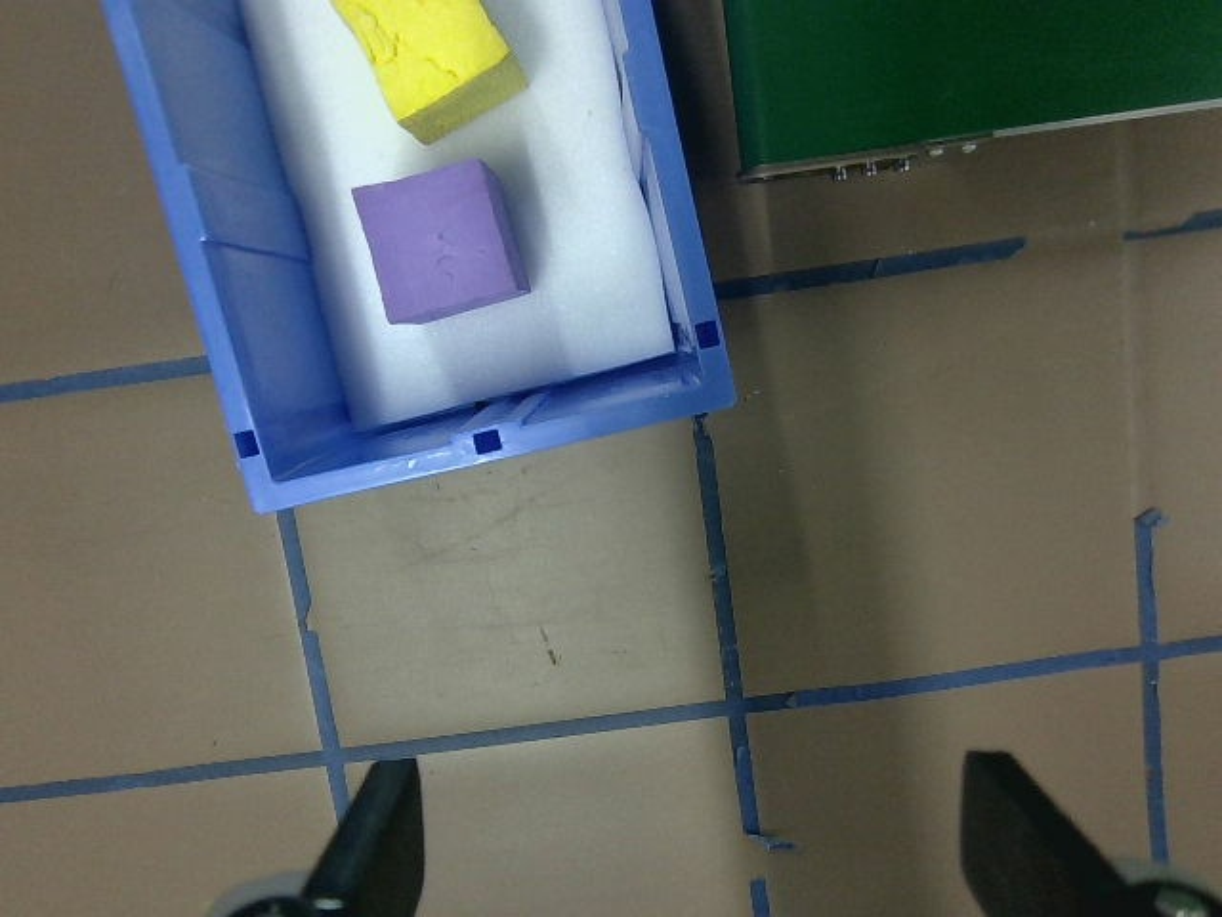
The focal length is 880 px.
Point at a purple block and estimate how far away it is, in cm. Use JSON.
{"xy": [442, 237], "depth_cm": 38.1}
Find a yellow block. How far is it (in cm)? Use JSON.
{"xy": [434, 54], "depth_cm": 37.3}
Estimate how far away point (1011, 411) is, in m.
0.481
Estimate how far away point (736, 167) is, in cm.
46.3
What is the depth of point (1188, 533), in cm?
49.0
